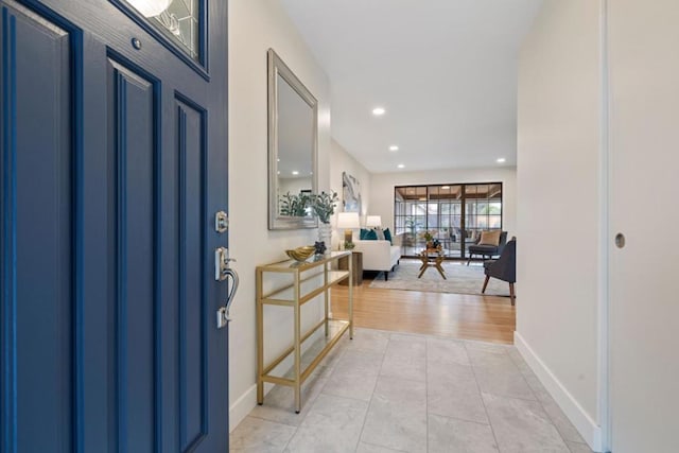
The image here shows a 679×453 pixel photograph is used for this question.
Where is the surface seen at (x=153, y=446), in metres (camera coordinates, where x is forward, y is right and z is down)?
(0.74, -0.47, 0.56)

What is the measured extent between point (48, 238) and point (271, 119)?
1.47m

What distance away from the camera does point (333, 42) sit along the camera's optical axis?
2379 mm

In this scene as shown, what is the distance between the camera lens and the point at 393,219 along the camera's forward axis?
829 cm

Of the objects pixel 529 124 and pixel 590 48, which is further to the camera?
pixel 529 124

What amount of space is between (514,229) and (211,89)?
26.1 ft

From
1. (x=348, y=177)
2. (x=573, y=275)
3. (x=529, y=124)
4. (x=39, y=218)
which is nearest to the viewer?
(x=39, y=218)

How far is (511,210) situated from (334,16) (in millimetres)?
6942

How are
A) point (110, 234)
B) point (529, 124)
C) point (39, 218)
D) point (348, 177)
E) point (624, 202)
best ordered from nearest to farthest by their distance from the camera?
point (39, 218)
point (110, 234)
point (624, 202)
point (529, 124)
point (348, 177)

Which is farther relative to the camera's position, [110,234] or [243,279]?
[243,279]

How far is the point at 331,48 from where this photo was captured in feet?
8.04

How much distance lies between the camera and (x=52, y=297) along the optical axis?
1.72 ft

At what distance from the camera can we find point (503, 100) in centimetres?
352

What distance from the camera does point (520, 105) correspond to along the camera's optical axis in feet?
7.79

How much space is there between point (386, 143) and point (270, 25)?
3810mm

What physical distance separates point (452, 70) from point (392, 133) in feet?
6.54

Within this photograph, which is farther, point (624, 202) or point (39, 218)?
point (624, 202)

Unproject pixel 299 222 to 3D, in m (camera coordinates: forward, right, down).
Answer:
(2.17, -0.30, -0.03)

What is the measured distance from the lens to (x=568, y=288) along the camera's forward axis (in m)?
1.59

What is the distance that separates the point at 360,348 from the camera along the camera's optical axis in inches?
94.1

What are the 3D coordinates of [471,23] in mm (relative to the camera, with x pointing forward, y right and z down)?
(2148, 978, -1501)

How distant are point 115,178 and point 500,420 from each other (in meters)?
1.94

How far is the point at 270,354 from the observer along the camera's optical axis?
1821 millimetres
